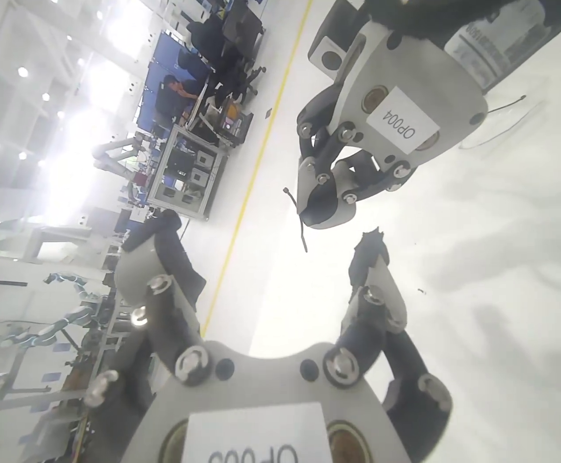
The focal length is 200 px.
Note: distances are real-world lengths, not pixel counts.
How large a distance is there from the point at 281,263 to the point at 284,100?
97.34 inches

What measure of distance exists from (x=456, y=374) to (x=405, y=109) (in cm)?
35.3

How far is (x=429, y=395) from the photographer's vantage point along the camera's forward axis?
2.86 inches

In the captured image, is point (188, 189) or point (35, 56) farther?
point (35, 56)

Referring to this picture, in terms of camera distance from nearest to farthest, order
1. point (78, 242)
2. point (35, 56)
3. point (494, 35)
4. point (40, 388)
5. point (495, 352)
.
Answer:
point (494, 35) < point (495, 352) < point (40, 388) < point (35, 56) < point (78, 242)

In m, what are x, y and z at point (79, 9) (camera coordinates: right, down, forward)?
(-3.886, -4.262, 3.519)

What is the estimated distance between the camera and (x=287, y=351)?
1.602 feet

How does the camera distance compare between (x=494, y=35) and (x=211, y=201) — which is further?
(x=211, y=201)

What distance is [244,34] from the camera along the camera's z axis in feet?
11.112

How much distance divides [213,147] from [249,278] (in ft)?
7.875

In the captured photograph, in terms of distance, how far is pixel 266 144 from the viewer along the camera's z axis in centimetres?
242.9

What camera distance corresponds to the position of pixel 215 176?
3.323 metres

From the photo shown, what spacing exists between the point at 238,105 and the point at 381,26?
3696 millimetres

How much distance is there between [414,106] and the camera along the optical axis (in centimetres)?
9.9

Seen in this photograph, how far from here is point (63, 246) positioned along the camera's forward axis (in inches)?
177.09

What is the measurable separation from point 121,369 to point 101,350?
4.368m

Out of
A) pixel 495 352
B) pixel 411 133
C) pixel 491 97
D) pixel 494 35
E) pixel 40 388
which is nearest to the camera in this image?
pixel 494 35

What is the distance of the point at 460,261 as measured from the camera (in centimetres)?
30.9

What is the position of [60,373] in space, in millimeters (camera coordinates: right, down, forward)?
(-3743, 2413, 3129)

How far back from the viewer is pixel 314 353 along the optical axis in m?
0.066

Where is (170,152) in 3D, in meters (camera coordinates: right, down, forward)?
(-1.771, -1.255, 3.031)

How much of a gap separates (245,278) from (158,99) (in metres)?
2.889

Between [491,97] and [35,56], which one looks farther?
[35,56]
